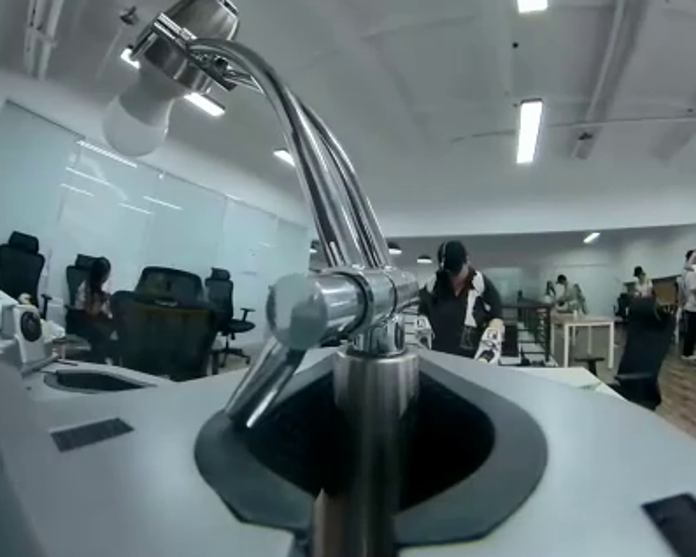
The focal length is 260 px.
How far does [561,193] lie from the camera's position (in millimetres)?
3108

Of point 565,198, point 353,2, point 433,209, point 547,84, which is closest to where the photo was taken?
point 353,2

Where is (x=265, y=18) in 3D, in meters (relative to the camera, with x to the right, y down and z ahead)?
(-0.938, -2.473, 1.811)

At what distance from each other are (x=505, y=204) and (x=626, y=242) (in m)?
2.791

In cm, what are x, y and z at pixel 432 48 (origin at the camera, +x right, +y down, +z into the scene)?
(79.8, -229.0, 192.4)

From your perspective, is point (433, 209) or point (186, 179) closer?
point (186, 179)

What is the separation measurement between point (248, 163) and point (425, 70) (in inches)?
123.25

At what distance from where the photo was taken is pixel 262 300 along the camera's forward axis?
4.539 metres

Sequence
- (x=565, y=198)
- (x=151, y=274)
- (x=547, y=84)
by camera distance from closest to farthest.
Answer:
(x=151, y=274) < (x=547, y=84) < (x=565, y=198)

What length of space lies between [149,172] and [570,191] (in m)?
5.930

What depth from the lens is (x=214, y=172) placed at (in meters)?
3.594

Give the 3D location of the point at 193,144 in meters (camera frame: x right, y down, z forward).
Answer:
(-2.257, -1.768, 3.239)

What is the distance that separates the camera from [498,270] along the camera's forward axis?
184.71 inches

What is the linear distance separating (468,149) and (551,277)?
2.890m

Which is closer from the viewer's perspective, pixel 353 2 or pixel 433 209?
pixel 353 2

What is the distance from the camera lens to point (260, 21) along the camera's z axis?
73.09 inches

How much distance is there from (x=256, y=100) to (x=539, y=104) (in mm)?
3407

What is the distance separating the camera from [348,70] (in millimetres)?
2459

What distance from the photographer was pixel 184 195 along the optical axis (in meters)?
3.280

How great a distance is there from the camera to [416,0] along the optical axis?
1.431 meters

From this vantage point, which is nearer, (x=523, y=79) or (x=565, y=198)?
(x=523, y=79)

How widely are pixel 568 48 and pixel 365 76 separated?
228.7 cm

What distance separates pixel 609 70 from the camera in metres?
1.345
